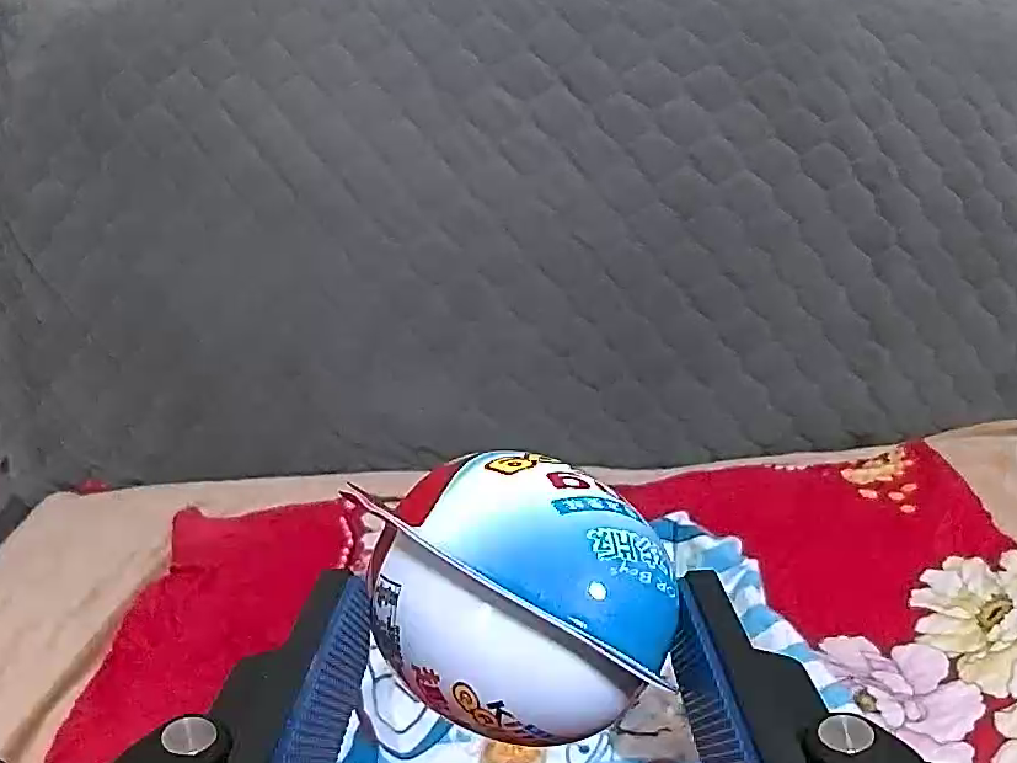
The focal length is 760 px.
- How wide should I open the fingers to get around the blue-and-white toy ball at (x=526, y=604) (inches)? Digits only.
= 2
